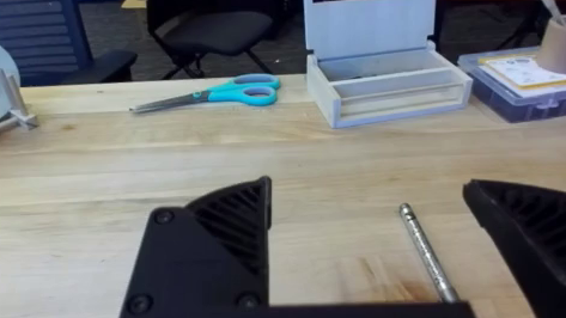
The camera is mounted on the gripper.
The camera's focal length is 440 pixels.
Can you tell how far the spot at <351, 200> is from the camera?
roughly 17.1in
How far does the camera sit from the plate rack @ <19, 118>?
roughly 20.4in
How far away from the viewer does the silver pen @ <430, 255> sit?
roughly 14.6in
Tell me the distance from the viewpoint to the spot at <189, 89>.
roughly 24.3in
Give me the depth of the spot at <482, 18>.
roughly 123.6in
